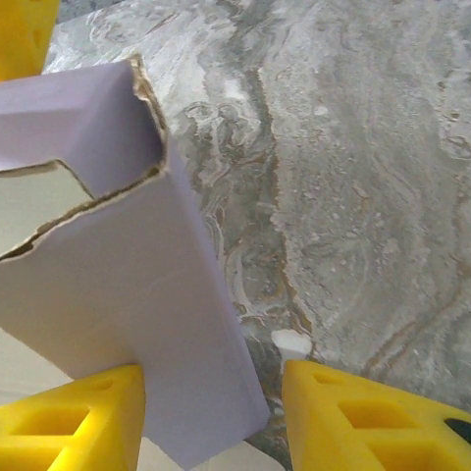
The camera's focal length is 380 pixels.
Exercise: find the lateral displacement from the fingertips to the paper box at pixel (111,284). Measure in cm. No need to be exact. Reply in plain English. 2cm left, approximately.
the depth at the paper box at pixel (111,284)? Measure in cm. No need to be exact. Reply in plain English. Maybe 7cm.
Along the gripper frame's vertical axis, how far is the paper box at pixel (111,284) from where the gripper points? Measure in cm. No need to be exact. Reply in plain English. 3cm up in the tool frame.
